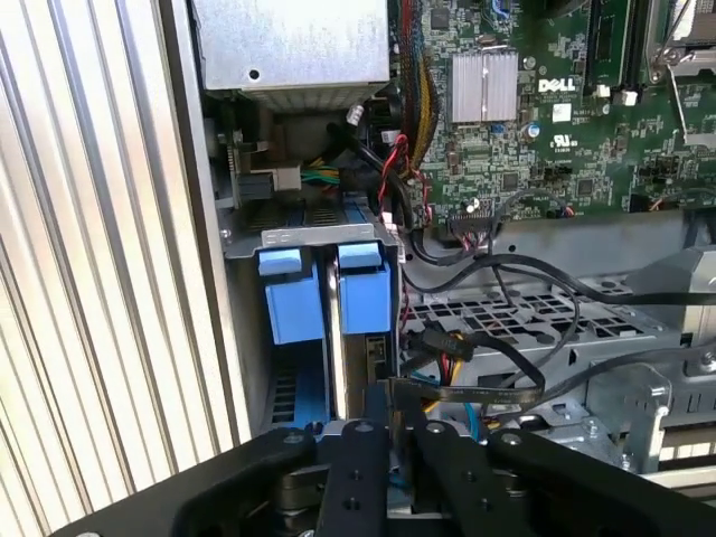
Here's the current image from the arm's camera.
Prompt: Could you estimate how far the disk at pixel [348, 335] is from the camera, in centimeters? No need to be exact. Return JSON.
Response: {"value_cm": 19}

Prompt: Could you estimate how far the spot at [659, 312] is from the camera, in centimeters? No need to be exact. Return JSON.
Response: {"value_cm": 28}

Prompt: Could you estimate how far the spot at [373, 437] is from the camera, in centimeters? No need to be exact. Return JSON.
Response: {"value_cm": 11}

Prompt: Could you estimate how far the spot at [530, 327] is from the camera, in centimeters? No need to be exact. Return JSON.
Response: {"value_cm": 30}

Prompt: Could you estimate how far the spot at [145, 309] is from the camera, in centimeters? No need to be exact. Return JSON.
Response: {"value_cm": 34}

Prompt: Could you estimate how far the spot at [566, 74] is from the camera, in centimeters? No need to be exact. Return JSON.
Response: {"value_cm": 30}

